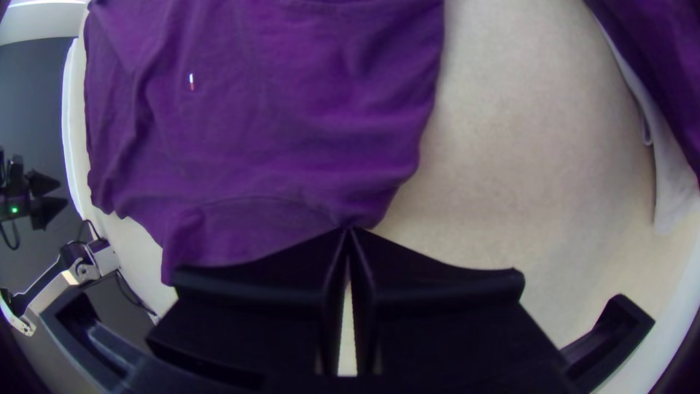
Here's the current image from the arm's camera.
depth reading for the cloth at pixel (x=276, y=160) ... 0.135 m.
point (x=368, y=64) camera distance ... 0.109 m.
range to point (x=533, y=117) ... 0.095 m.
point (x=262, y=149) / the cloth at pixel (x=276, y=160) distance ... 0.012 m.
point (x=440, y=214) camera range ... 0.120 m.
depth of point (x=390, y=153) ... 0.114 m.
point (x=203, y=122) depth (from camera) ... 0.147 m.
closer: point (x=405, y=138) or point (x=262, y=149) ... Point (x=405, y=138).
